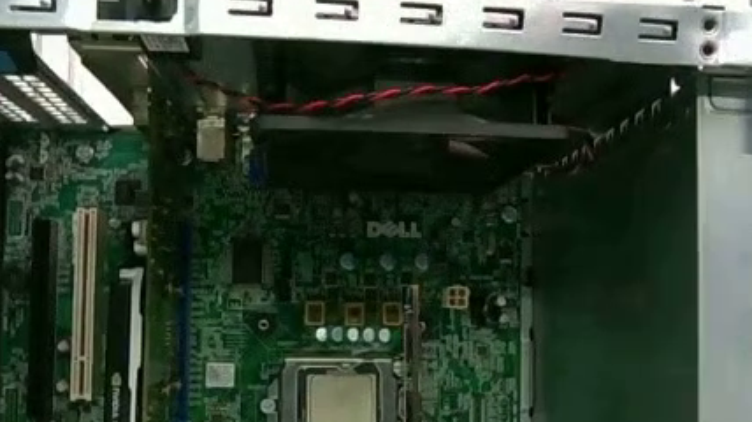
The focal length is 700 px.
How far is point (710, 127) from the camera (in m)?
0.20
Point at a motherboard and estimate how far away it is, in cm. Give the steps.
Position in the image: (209, 375)
Endpoints: (1, 382), (522, 409)
Size in the image = sqrt((522 - 1)**2 + (409 - 382)**2) = 522 px
Real size ~ 24.4 cm
Depth = focal length * real size / size in the image = 700 * 24.4 / 522 = 32.7 cm
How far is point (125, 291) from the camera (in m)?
0.26
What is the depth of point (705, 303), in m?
0.20
